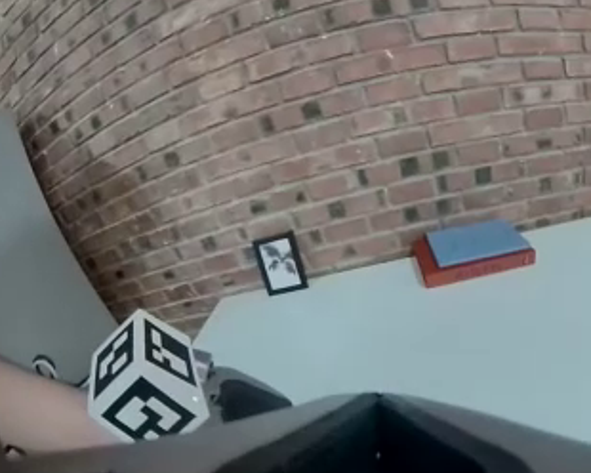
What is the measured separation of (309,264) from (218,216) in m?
0.265

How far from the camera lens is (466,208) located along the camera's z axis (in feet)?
2.037

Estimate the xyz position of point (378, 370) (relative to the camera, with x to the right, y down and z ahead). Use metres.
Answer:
(0.126, 0.221, 0.427)

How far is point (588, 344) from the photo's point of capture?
26.5 cm

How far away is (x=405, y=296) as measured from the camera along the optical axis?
0.567m

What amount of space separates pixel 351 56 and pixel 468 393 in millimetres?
657

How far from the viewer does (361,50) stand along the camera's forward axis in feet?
1.766

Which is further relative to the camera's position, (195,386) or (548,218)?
(548,218)

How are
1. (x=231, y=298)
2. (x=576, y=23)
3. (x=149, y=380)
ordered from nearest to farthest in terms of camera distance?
1. (x=149, y=380)
2. (x=576, y=23)
3. (x=231, y=298)

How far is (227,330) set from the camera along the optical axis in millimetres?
712

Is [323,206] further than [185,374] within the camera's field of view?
Yes

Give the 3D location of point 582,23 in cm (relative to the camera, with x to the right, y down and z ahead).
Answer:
(61.0, -53.1, 36.7)

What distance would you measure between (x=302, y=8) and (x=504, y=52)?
1.449 feet

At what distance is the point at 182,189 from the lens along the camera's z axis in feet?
2.467

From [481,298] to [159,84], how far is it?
847 mm

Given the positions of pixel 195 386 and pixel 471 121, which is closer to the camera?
pixel 195 386

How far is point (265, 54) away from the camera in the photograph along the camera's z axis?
0.581 metres

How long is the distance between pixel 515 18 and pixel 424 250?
0.584 meters

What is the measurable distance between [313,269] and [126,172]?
0.561 metres

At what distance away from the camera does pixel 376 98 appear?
57.2 cm

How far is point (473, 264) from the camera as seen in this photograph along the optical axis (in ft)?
1.670

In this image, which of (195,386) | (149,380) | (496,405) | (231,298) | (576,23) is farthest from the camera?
(231,298)

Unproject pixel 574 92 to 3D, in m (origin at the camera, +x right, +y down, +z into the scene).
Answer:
(0.629, -0.372, 0.437)
